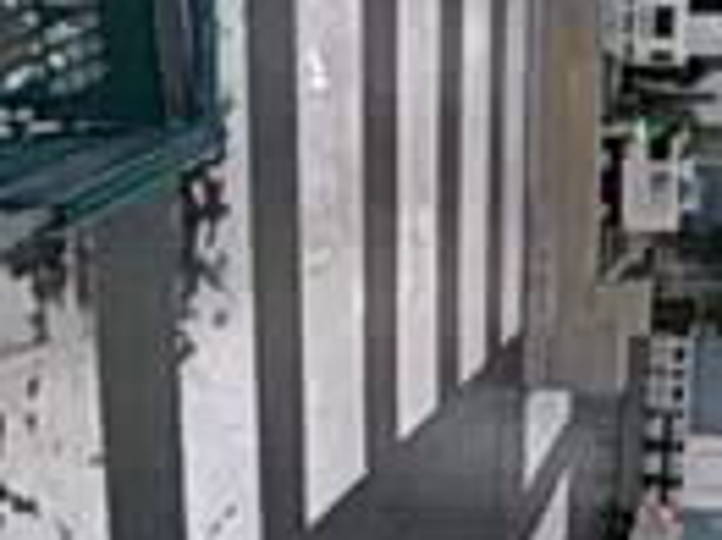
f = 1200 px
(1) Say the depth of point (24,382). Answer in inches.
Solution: 77.7 inches.
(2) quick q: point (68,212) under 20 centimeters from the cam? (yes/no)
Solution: No.
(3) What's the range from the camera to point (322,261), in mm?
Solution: 3348 millimeters.
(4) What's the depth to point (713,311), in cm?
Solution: 1365.0 centimeters.
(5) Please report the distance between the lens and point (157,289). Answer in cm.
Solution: 242.4 centimeters.
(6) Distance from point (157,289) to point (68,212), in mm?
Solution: 2061 millimeters.
